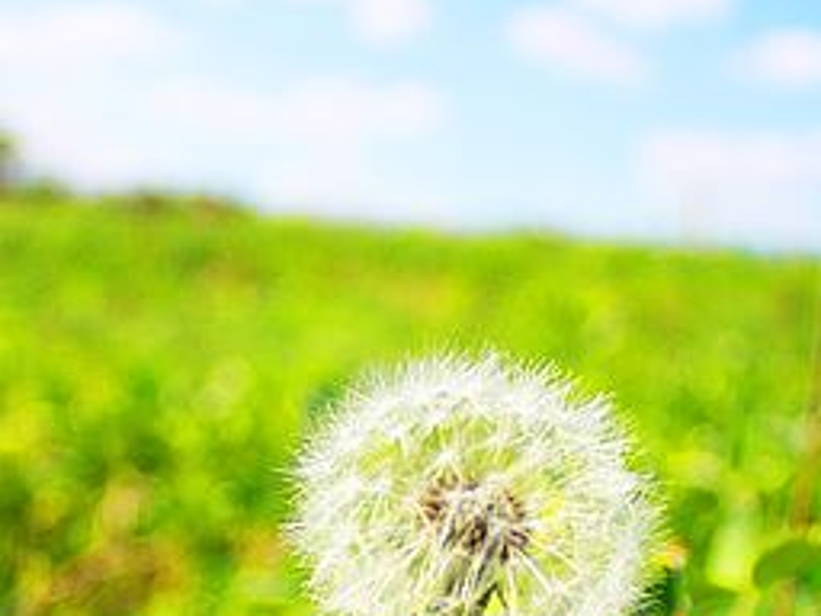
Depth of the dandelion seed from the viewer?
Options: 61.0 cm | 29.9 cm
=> 29.9 cm
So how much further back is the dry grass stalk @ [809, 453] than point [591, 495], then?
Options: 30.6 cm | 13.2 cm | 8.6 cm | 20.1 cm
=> 20.1 cm
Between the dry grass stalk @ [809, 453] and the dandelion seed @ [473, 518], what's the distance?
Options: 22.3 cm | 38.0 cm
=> 22.3 cm
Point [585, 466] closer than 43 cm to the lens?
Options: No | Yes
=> Yes
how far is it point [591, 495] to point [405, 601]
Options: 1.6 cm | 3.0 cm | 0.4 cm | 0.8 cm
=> 3.0 cm
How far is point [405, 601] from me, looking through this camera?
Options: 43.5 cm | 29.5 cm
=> 29.5 cm
